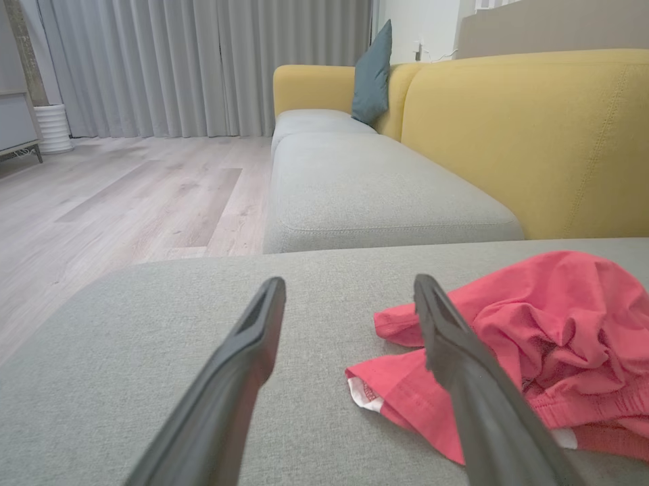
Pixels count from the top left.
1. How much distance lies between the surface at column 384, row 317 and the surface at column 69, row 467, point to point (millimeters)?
243 mm.
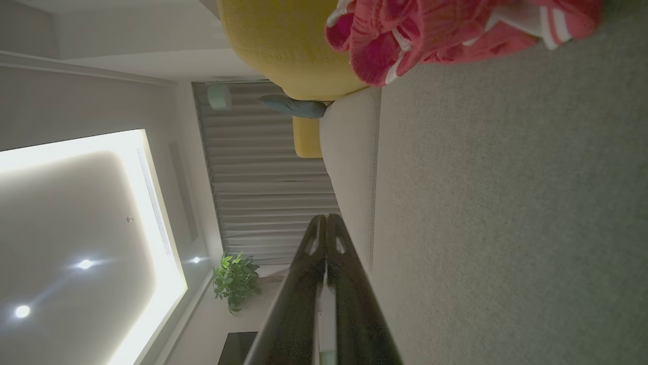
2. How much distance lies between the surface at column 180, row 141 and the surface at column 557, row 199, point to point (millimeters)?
4298 mm.
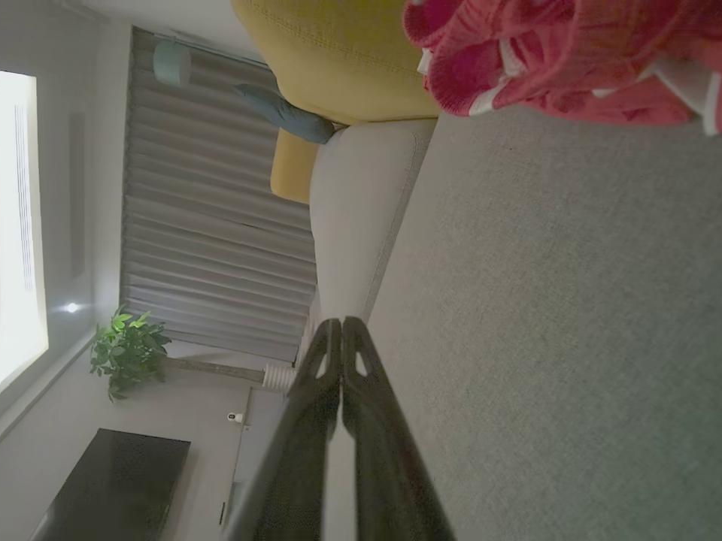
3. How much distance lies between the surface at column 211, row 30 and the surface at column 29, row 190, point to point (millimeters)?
1633 mm.
